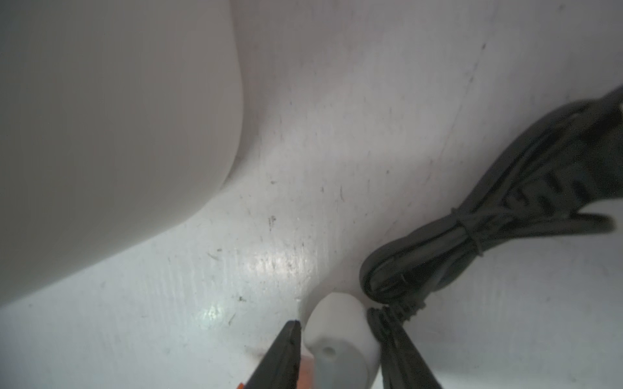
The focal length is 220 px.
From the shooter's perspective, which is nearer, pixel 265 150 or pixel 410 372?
pixel 410 372

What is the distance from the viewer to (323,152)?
0.089 metres

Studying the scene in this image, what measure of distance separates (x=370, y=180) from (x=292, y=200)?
34 millimetres

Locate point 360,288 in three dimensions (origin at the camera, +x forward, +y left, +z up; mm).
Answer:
(98, -20, -38)

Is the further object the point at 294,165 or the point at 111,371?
the point at 111,371

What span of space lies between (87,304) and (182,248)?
7.0 centimetres

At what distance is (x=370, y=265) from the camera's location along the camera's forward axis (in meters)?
0.092

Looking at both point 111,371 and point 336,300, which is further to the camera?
point 111,371

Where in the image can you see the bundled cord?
(505,208)

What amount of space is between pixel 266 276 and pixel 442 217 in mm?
80

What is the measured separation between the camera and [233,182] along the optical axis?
9.7cm

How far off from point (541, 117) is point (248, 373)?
0.165 metres

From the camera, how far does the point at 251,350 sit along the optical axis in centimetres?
11.1

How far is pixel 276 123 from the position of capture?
90 millimetres

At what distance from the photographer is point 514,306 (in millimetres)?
90

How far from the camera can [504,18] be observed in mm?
74

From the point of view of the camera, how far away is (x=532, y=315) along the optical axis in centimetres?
9.0

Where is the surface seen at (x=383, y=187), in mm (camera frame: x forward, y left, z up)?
(89, -27, 4)
